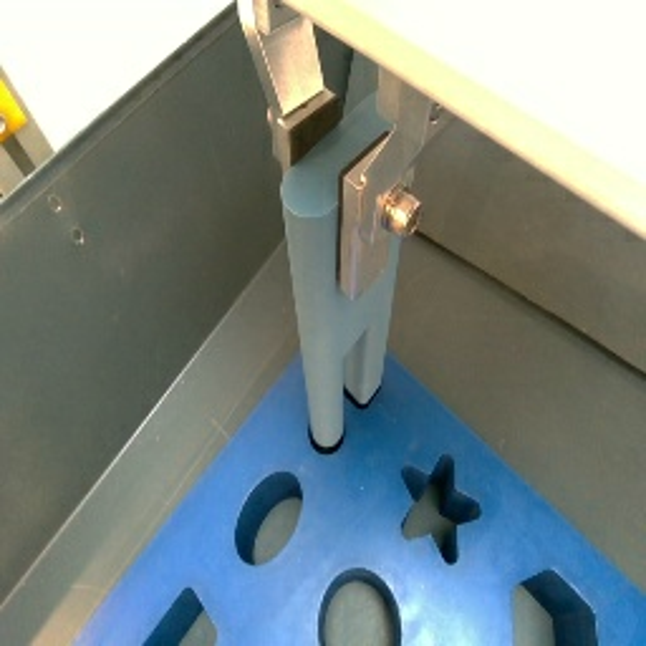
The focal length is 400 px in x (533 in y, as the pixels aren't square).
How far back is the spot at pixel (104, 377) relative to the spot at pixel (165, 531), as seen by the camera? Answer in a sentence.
The depth of the spot at pixel (104, 377) exceeds that of the spot at pixel (165, 531) by 2.1 inches.

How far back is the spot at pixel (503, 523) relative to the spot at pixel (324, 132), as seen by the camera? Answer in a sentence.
The depth of the spot at pixel (503, 523) exceeds that of the spot at pixel (324, 132) by 3.6 inches.

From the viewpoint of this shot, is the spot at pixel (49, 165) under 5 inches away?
No.

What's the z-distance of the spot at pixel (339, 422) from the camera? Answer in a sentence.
Judging by eye, the spot at pixel (339, 422) is 8.5 inches from the camera.

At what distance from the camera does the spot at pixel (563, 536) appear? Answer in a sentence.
The spot at pixel (563, 536) lies at roughly 8.3 inches from the camera.

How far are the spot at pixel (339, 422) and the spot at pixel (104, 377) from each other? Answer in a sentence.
distance from the spot at pixel (339, 422) to the spot at pixel (104, 377) is roughly 7.1 inches

